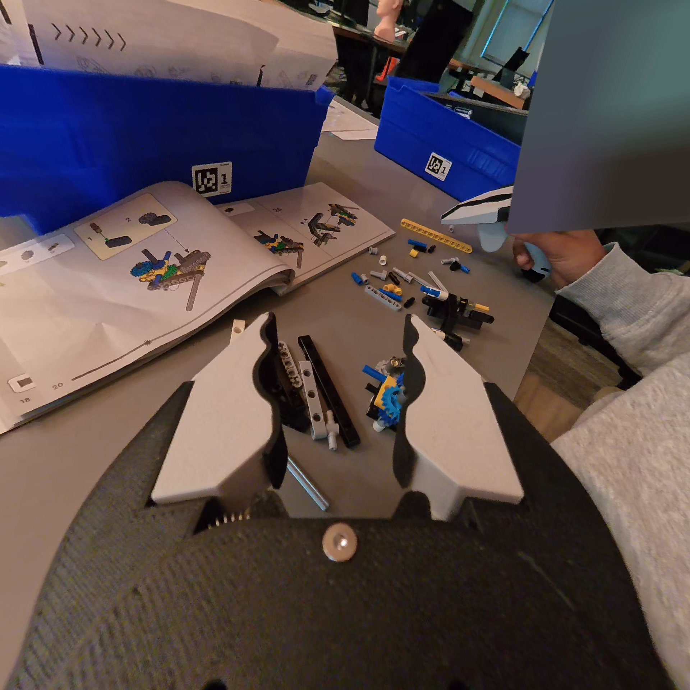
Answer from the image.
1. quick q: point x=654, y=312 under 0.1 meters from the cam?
Nope
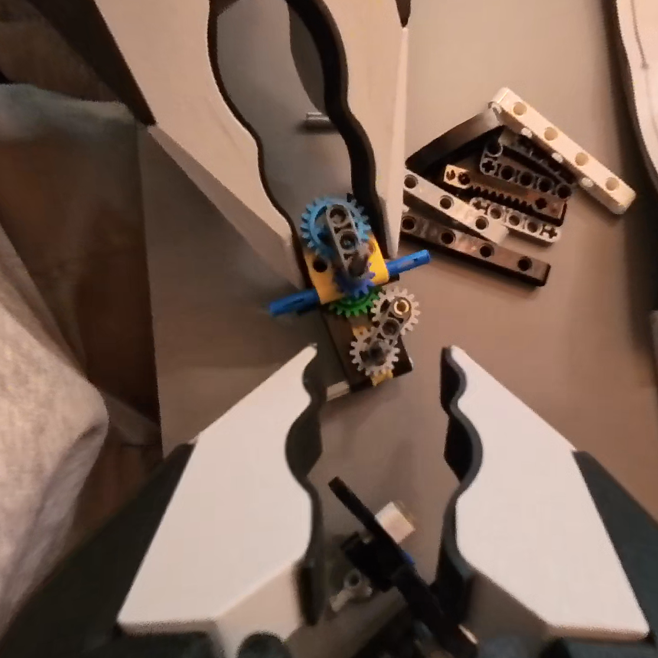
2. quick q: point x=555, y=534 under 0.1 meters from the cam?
Yep
